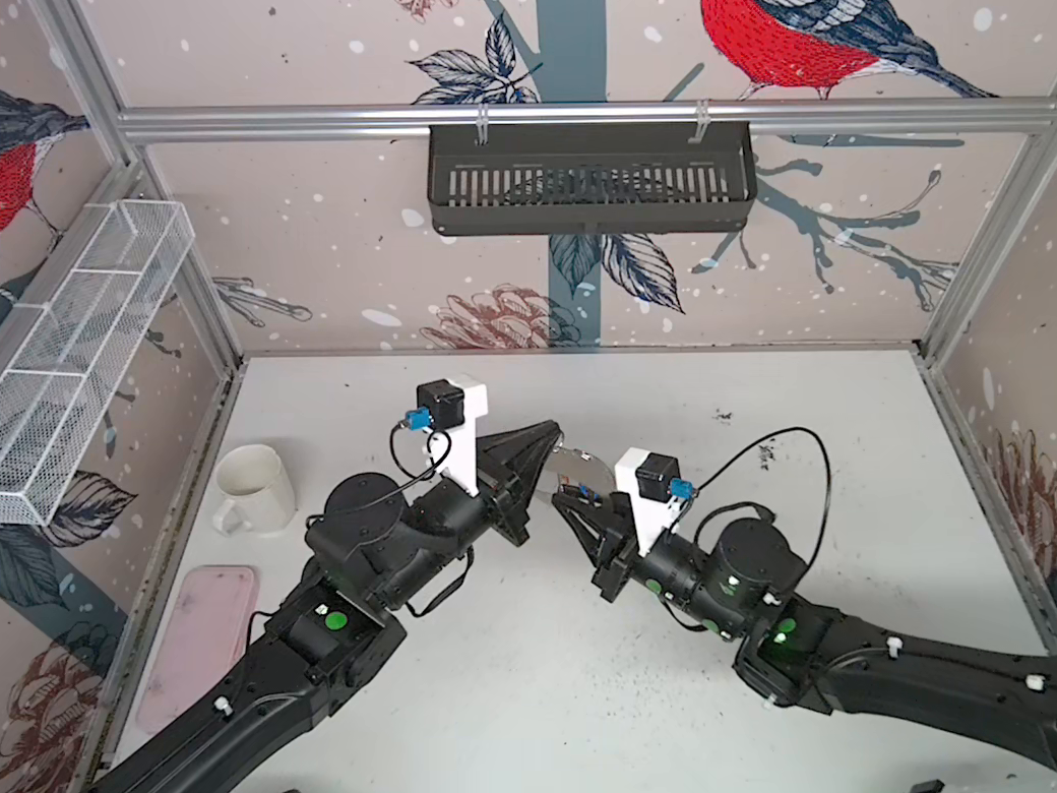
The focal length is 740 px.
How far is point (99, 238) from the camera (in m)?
0.891
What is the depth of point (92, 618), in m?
0.924
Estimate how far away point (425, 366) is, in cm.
125.0
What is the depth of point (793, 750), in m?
0.830
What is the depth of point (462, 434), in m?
0.574
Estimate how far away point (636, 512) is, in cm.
63.2
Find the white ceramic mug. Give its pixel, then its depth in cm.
(252, 481), 101.2 cm
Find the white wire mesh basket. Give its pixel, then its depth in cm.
(9, 460), 72.3 cm
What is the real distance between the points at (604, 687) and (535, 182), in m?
0.715
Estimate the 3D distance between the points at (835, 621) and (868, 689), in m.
0.062
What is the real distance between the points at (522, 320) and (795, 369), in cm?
49.4
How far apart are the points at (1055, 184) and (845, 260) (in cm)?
28.1
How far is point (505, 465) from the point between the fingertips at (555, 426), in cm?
7.6
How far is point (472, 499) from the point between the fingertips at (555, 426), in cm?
10.9
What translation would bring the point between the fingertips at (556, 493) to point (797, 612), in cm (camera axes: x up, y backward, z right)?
-9.4, 7.9, 20.6
